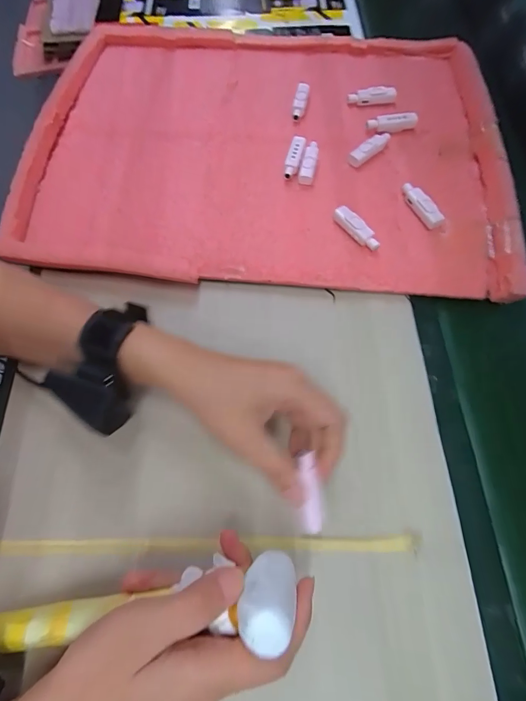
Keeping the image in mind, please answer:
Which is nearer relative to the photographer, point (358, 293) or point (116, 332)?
point (116, 332)

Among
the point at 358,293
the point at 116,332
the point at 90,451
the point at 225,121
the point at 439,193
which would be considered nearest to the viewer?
the point at 116,332

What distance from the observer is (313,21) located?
0.513 metres

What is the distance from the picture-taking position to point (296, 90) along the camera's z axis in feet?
1.349

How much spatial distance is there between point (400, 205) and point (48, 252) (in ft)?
1.173

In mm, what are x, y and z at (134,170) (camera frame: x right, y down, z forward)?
(-146, -205, 380)

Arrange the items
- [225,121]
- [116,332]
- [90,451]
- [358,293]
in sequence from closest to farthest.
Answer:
1. [116,332]
2. [90,451]
3. [358,293]
4. [225,121]

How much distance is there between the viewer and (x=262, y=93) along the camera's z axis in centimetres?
42.8

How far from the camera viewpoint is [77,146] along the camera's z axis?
39.4 centimetres

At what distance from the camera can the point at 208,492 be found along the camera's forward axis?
0.280 meters

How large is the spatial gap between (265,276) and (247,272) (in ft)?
0.059

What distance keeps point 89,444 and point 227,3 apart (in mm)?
674

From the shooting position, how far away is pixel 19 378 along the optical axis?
304mm

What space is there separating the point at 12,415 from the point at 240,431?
0.222m

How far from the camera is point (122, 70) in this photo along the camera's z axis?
441 millimetres

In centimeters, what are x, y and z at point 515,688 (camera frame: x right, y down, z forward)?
(16.6, 22.2, 23.8)

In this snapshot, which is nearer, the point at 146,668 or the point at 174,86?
the point at 146,668

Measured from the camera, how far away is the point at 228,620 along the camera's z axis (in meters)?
0.196

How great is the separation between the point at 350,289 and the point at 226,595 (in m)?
0.263

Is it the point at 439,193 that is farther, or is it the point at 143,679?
the point at 439,193

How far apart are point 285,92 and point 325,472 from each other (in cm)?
44.4

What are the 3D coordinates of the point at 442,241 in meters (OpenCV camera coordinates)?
(0.179, -0.109, 0.345)

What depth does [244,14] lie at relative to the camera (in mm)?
503
